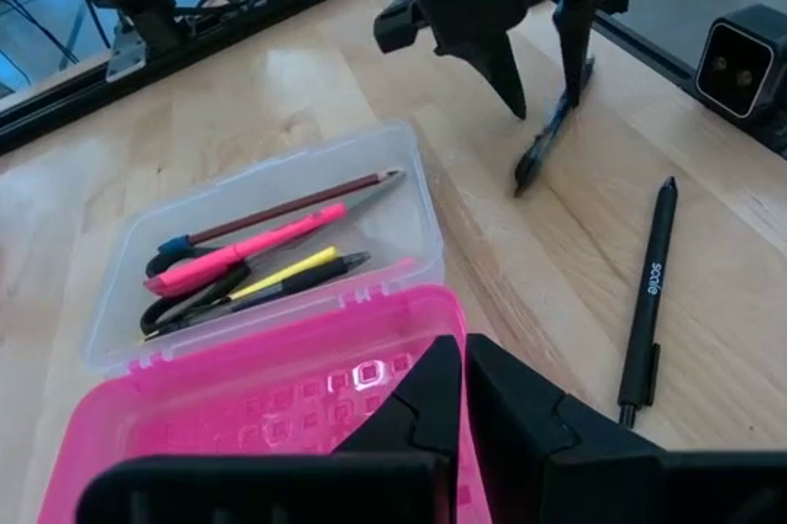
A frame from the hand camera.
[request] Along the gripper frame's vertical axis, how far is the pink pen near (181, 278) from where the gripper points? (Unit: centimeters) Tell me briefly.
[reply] Move the gripper 5.6 cm down.
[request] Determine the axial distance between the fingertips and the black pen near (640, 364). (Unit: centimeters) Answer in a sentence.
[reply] Moving straight along its axis, the tool tip reaches the level of the black pen near (640, 364) after 8.9 cm.
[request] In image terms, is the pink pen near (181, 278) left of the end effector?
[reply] yes
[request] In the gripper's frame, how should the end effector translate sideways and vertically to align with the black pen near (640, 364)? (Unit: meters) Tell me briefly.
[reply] You'd move 0.093 m to the right and 0.059 m down.
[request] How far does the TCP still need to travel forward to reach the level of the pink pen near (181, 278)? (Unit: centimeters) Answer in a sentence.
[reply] Counting only the direction the gripper points, the pink pen near (181, 278) is ahead of the jaw tips by 18.8 cm.
